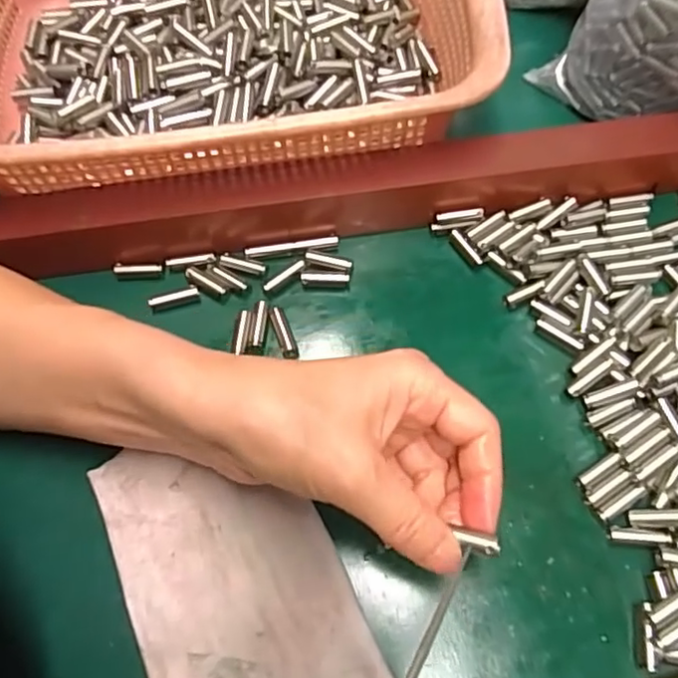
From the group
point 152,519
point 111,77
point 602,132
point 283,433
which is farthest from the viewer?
point 111,77

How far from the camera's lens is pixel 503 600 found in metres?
0.259

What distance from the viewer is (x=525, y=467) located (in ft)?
0.925

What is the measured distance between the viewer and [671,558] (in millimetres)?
249

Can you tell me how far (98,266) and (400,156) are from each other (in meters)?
0.167

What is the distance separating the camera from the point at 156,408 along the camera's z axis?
0.749 feet

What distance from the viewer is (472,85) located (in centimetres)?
28.6

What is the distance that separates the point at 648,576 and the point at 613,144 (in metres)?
0.208

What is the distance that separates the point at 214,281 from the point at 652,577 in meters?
0.245

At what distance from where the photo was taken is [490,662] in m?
0.250

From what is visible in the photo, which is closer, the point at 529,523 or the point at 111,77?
the point at 529,523

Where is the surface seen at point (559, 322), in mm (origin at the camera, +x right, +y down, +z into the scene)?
(110, -9, 304)

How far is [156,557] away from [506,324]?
0.638 ft

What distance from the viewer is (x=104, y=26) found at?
38.1 centimetres

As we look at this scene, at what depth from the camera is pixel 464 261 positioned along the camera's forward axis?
1.080 feet

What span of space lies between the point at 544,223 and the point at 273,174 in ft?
0.479

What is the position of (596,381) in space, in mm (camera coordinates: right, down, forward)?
(122, 20, 288)

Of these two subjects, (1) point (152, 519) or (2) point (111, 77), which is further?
(2) point (111, 77)

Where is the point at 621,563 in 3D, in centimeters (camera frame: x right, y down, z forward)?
(12.1, 9.5, 26.1)

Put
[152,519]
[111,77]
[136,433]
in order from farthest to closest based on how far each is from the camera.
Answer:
[111,77], [152,519], [136,433]

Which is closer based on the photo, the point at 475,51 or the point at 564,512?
the point at 564,512

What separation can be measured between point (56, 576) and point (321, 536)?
4.51 inches

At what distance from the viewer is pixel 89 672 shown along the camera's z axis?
25.7cm
